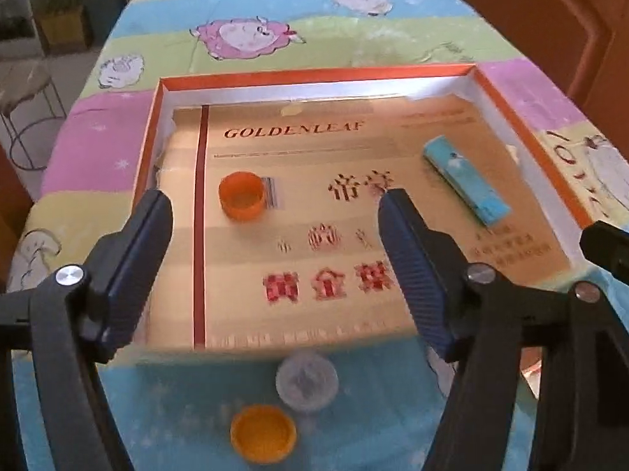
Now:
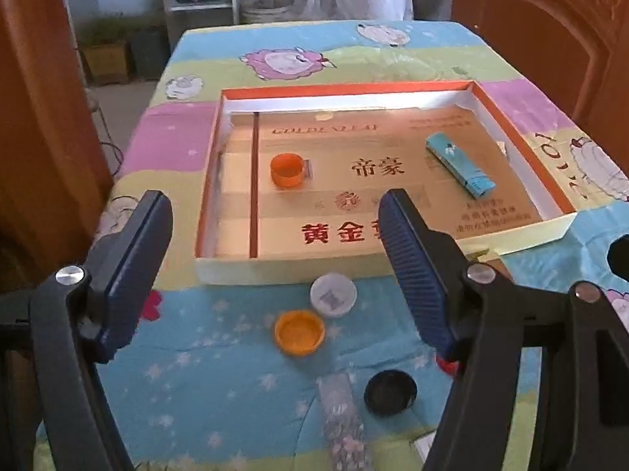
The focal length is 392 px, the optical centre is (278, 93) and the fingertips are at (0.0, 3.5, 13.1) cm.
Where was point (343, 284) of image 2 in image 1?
[319, 365]
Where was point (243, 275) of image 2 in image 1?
[187, 351]
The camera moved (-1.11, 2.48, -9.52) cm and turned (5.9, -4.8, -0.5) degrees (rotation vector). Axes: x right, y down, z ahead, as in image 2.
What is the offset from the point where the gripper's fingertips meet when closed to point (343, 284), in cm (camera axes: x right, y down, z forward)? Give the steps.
In image 1: (319, 365)
Lens distortion: too large to triangulate
Depth by eye ≈ 23.5 cm
Right of the camera ≈ 4.3 cm
Down from the camera ≈ 12.7 cm
Offset = (right, down, depth) - fingertips = (4.3, 12.7, 23.5) - (0.0, 3.5, 13.1) = (4.3, 9.2, 10.4) cm
If I closed now, would that point be between the fingertips? no
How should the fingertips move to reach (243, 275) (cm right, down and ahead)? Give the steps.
In image 1: (187, 351)
Lens distortion: too large to triangulate
Depth by eye ≈ 24.1 cm
Right of the camera ≈ -2.3 cm
Down from the camera ≈ 12.2 cm
Offset = (right, down, depth) - fingertips = (-2.3, 12.2, 24.1) - (0.0, 3.5, 13.1) = (-2.3, 8.7, 11.0) cm
If I closed now, would that point be between the fingertips? no
